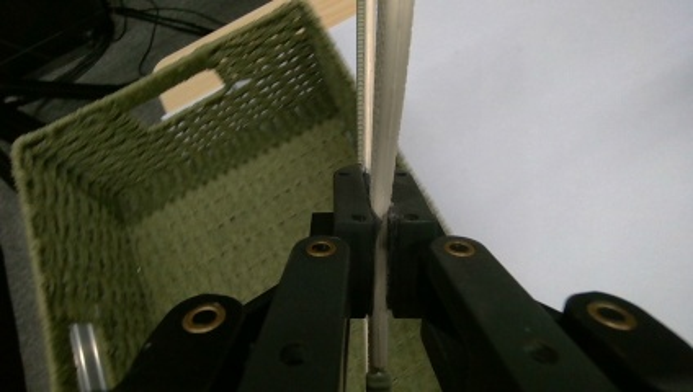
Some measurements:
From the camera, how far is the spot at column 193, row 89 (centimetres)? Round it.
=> Roughly 40 centimetres from the viewpoint.
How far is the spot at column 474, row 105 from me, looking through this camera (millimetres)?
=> I'd estimate 363 millimetres.
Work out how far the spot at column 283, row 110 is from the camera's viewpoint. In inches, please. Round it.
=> Around 15 inches.
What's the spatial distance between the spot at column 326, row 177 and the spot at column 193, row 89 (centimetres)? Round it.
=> Close to 19 centimetres.
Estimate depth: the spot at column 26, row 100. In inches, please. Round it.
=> 48 inches.
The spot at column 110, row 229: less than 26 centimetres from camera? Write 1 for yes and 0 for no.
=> 0
